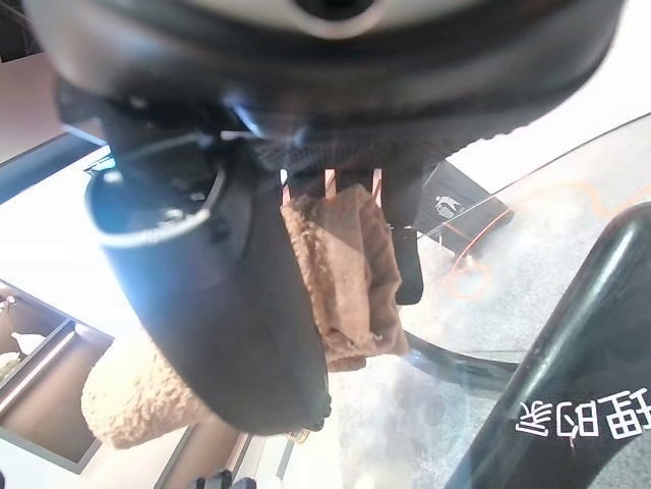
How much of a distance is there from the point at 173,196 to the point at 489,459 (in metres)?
0.296

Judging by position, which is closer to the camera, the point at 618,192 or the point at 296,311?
the point at 296,311

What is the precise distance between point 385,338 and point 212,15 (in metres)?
0.093

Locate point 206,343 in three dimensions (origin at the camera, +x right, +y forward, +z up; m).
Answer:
(-0.025, 0.064, -0.018)

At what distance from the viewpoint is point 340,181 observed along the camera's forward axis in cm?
11.6

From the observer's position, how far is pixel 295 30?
0.043m

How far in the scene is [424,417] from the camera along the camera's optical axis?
2.419ft

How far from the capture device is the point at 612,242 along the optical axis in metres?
0.239

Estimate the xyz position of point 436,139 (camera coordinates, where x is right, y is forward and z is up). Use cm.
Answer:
(2.2, 6.0, 2.3)

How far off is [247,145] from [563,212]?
882 mm

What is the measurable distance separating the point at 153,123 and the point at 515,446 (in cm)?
29.3

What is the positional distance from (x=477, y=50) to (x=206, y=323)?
67mm

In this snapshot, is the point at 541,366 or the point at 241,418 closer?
the point at 241,418

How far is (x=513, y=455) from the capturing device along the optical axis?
22.6cm

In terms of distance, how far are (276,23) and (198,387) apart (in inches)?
2.81

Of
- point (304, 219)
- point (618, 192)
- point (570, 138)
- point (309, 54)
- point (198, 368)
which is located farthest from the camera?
point (570, 138)

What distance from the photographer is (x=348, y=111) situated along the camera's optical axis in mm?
52

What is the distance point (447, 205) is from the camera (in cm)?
83.6

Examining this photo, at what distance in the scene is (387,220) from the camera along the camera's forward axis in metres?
0.133

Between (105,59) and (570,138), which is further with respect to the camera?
(570,138)

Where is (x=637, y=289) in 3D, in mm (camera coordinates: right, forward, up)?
(218, 211, -23)

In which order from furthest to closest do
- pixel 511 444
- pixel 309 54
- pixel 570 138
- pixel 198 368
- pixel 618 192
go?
pixel 570 138 > pixel 618 192 > pixel 511 444 > pixel 198 368 > pixel 309 54

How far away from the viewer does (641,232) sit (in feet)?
0.743
